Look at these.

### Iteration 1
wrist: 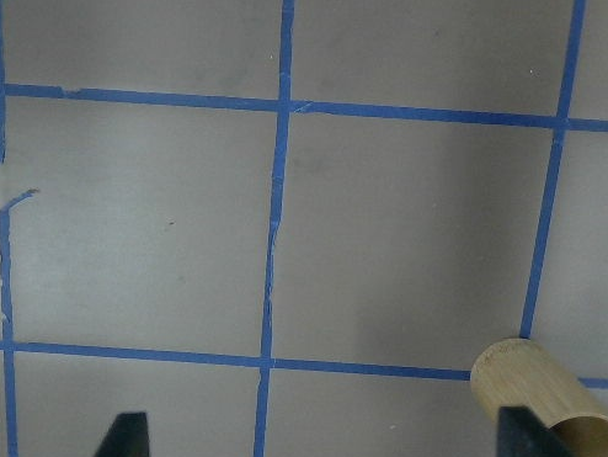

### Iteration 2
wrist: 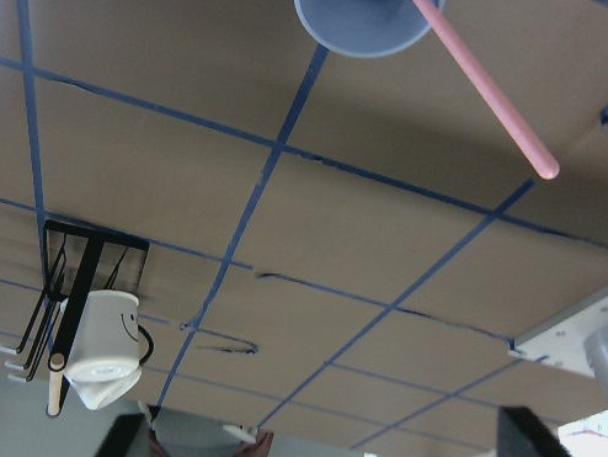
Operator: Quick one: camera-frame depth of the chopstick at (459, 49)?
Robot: I'd estimate 278 millimetres.
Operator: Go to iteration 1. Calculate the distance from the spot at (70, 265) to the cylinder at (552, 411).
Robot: They're about 415 millimetres apart.
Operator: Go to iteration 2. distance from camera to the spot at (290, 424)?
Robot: Somewhere near 1296 millimetres.
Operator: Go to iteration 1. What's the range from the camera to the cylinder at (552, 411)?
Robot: 429 millimetres or so.
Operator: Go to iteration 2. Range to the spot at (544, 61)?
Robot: Around 444 millimetres.
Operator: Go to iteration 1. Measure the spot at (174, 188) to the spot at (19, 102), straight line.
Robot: That's roughly 150 millimetres.
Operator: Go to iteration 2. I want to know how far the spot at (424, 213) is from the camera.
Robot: Maybe 617 millimetres.
